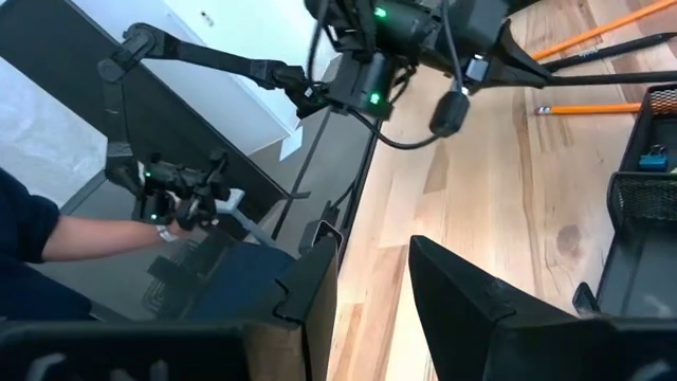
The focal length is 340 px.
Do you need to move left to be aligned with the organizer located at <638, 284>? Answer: no
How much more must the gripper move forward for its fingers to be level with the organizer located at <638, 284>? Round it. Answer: About 4 in, forward only.
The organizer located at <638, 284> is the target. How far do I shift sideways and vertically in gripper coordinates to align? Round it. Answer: Move the gripper 7 in to the right and 3 in down.
